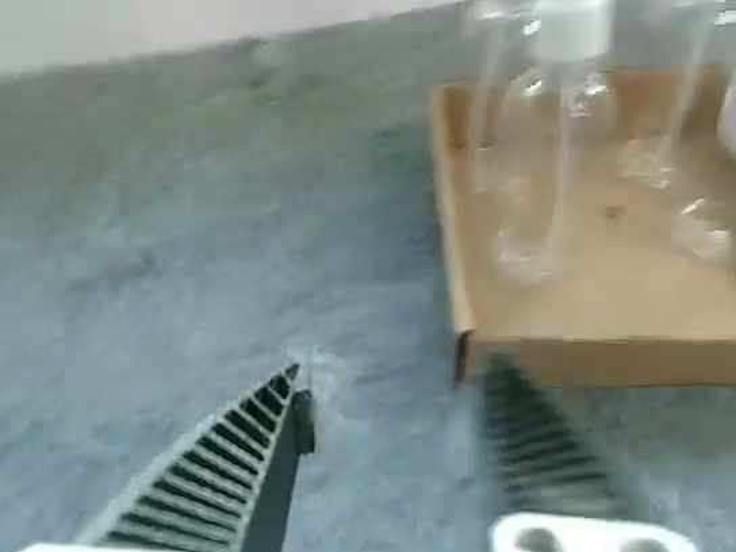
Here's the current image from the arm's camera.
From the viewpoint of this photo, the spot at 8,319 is 28.6 centimeters away.
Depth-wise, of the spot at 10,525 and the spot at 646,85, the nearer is the spot at 10,525.
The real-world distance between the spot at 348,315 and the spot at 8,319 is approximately 16.3 centimeters.
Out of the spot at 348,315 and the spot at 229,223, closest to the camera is the spot at 348,315.
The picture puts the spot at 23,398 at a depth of 25.9 centimeters.
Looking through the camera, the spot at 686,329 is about 25.8 centimeters away.
